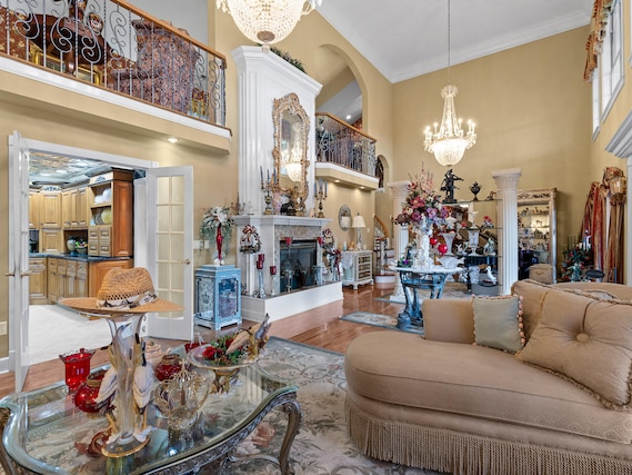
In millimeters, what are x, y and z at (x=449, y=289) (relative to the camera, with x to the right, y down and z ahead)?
(3049, 1202, 7733)

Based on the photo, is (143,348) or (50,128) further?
(50,128)

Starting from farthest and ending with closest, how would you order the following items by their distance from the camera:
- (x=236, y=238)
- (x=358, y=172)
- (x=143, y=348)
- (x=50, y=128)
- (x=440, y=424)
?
(x=358, y=172) > (x=236, y=238) > (x=50, y=128) > (x=440, y=424) > (x=143, y=348)

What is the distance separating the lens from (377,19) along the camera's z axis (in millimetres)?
7854

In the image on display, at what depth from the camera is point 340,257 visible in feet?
25.0

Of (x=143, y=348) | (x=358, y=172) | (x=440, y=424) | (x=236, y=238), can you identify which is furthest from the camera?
(x=358, y=172)

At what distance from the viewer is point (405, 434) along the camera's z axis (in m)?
1.82

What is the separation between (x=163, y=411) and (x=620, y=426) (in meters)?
2.07

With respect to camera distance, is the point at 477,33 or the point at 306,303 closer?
the point at 306,303

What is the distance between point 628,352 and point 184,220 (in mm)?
4106

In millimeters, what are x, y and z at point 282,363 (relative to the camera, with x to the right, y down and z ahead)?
(-345, 1273, 3325)

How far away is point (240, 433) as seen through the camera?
4.70ft

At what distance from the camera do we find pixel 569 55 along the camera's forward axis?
26.0ft

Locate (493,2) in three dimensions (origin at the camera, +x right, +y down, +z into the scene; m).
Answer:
(3.91, -5.19, 7.48)

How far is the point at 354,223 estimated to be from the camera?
846 cm

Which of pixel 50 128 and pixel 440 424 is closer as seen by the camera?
pixel 440 424

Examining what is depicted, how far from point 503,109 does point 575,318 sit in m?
8.43

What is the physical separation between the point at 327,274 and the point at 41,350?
5158 mm

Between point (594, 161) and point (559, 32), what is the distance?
349 cm

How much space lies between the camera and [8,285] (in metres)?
3.10

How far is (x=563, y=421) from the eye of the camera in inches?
63.3

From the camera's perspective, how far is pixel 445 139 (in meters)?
6.20

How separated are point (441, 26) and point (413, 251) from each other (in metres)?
6.44
